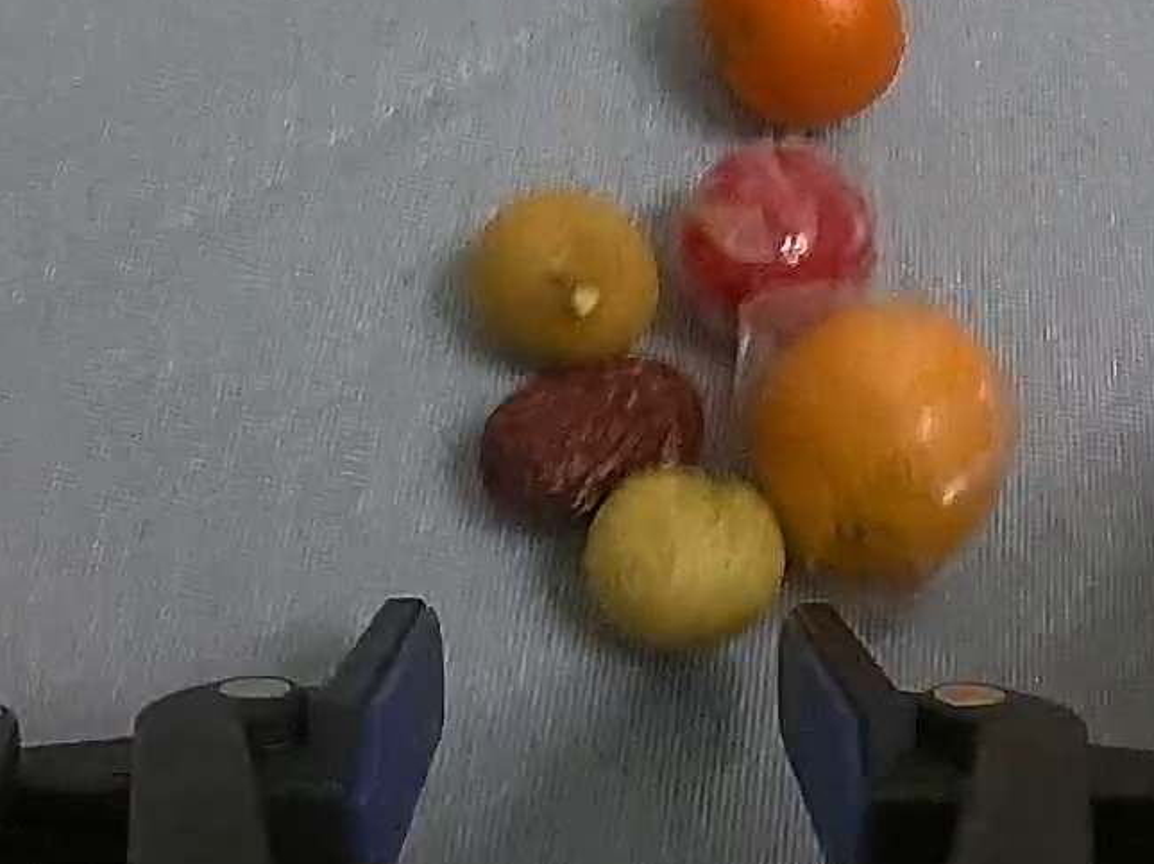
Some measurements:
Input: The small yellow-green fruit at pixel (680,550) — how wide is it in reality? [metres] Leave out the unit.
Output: 0.028
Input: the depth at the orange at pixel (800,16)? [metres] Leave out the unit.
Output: 0.214
